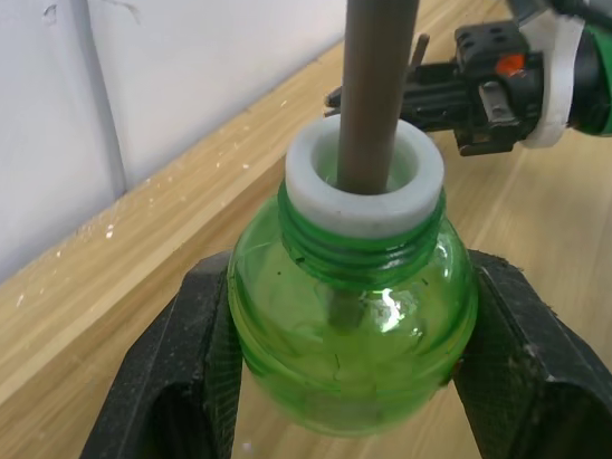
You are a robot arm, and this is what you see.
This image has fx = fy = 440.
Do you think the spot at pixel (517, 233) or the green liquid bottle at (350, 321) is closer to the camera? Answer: The green liquid bottle at (350, 321)
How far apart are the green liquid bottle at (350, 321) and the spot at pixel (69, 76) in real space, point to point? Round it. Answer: 21 centimetres
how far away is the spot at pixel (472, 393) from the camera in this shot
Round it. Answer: 8 centimetres
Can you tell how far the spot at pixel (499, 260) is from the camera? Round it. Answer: 8 centimetres
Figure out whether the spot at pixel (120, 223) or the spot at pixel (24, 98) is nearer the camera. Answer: The spot at pixel (24, 98)
